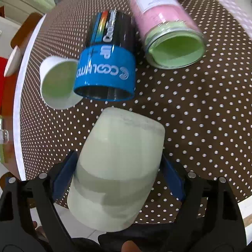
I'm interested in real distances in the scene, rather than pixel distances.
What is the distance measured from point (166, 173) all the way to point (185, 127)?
0.057m

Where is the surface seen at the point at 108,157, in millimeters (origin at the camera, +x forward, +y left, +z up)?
(85, 13, -23)

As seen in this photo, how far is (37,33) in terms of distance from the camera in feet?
0.983

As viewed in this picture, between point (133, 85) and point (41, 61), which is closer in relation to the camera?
point (133, 85)

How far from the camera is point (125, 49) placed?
0.339 feet

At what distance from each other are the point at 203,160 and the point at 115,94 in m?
0.132

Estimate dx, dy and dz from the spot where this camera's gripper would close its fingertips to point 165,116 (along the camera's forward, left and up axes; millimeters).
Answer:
(1, -53, 42)

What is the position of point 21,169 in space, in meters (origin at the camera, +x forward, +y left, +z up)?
(0.268, 0.346, -0.153)

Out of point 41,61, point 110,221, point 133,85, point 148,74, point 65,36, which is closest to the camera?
point 110,221

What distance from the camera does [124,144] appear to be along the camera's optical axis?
8.7 centimetres

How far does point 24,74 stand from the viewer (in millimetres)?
285

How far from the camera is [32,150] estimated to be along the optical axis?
0.230 metres

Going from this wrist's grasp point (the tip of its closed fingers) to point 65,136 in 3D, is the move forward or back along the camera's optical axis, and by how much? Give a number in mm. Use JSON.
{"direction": "forward", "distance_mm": 53}

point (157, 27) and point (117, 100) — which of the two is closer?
point (157, 27)

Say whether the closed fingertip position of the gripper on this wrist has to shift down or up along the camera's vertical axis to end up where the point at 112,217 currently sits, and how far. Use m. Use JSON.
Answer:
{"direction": "down", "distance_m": 0.043}

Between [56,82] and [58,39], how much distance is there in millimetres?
201

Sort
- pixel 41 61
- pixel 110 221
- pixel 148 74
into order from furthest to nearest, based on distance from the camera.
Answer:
pixel 41 61
pixel 148 74
pixel 110 221

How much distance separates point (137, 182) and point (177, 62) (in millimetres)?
130

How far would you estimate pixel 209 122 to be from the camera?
112 millimetres

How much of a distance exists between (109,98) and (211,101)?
126 mm

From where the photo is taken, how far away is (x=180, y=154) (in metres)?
0.123

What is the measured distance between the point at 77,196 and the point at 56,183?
3.0 cm

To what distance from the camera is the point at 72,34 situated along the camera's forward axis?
0.646 ft

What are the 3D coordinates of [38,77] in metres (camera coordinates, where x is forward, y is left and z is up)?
(0.235, 0.230, 0.128)

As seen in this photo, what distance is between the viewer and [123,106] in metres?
0.149

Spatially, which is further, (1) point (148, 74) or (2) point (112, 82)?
(1) point (148, 74)

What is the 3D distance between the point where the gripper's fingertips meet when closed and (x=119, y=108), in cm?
5.8
